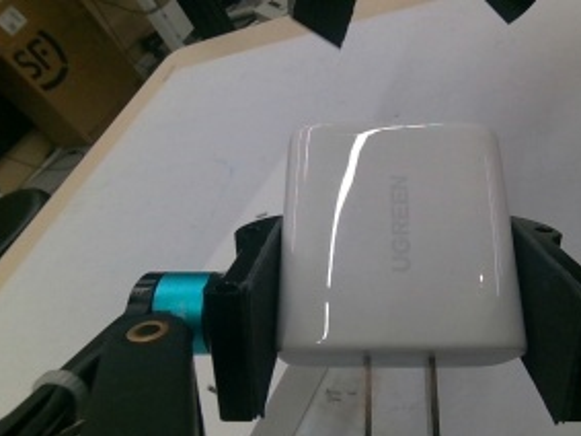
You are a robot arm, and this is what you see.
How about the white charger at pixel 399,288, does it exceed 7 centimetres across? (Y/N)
N
